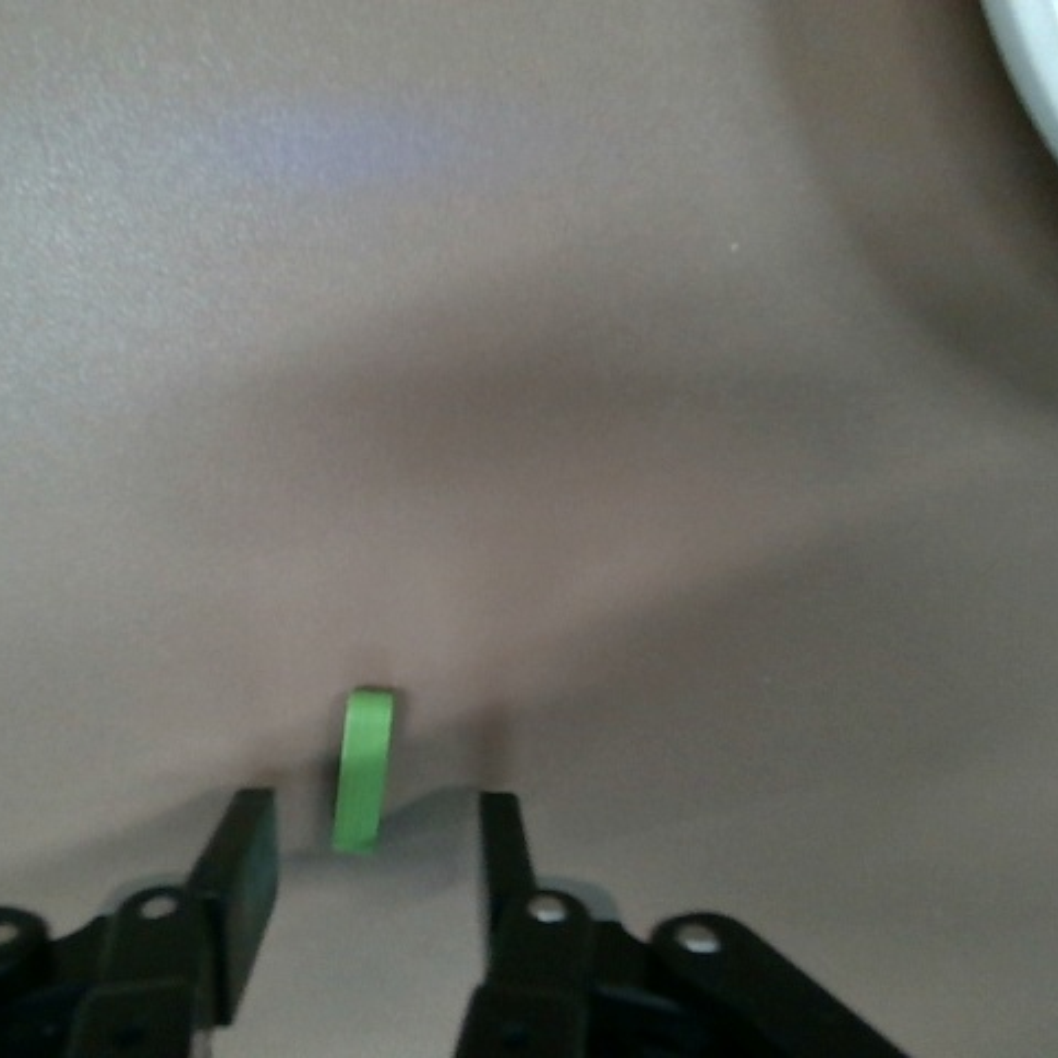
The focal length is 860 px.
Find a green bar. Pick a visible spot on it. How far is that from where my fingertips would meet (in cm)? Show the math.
Where the fingertips would meet: pixel (381, 843), depth ≈ 16.4 cm
Green bar: pixel (371, 706), depth ≈ 15.6 cm
Ahead = object depth − fingertip depth = 15.6 − 16.4 = -0.8 cm
Right of the fingertips ≈ -0.1 cm
Down from the fingertips ≈ -2.8 cm
Straight-line distance = √(ahead² + right² + down²) = √((-0.8)² + (-0.1)² + (-2.8)²) = 2.9 cm
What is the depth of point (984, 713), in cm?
16.4
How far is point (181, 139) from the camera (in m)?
0.135
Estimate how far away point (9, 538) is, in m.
0.150
